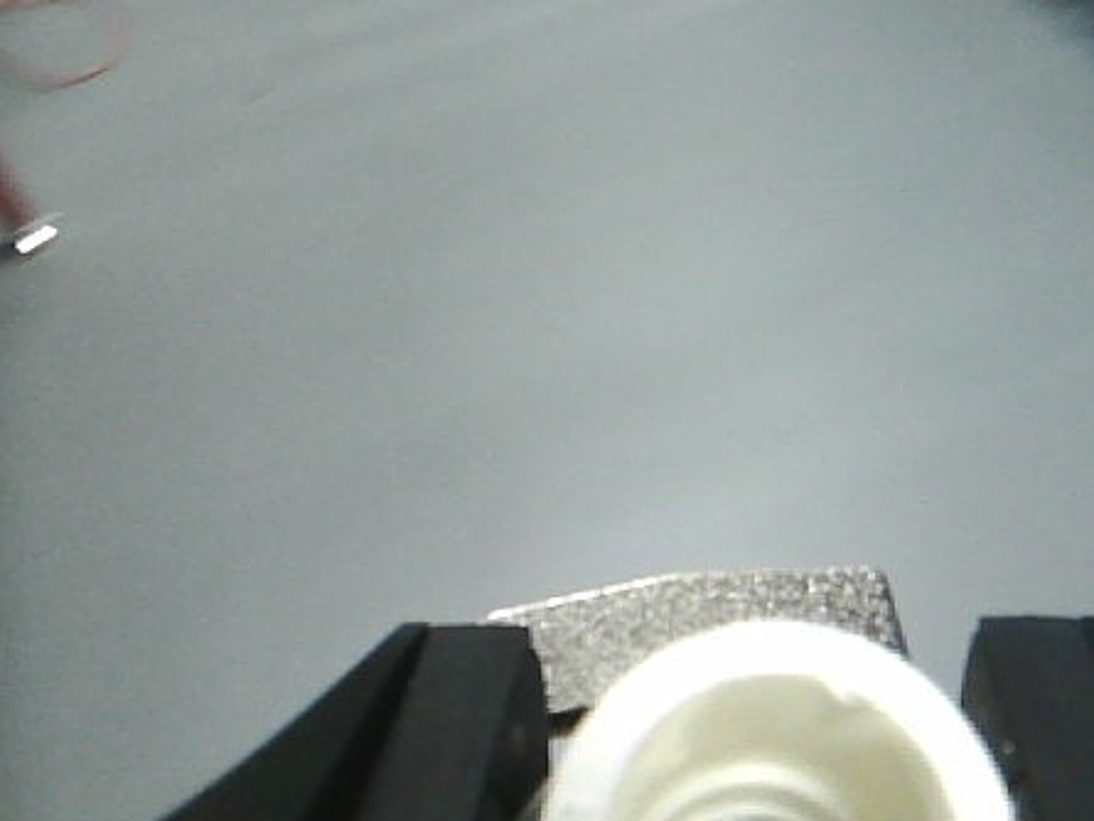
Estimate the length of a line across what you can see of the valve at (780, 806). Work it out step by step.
Actual span ≈ 3.8 cm
Endpoints: (542, 806), (1014, 806)
Span in the image = 1014 - 542 = 472 px
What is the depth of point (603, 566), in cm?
137.2
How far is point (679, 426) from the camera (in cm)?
153.4
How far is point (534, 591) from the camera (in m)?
1.387
